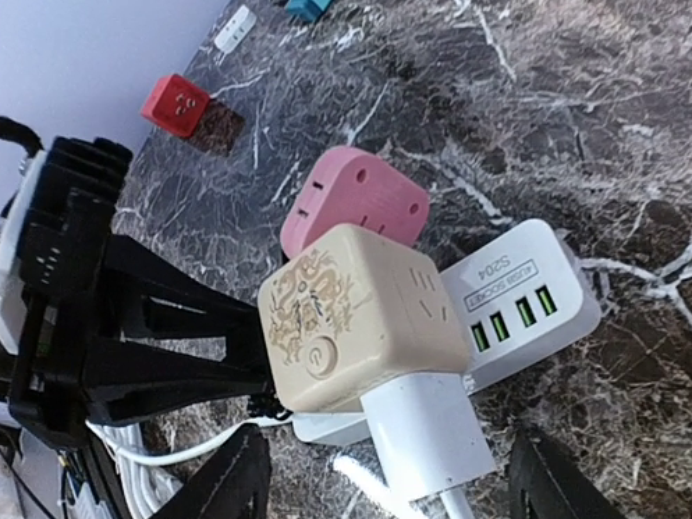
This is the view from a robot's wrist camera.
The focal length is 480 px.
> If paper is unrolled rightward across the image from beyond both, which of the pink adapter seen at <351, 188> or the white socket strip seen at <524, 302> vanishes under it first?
the pink adapter
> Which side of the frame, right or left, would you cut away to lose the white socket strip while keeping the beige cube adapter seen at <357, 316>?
right
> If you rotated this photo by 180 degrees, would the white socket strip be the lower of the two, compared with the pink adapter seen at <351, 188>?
no
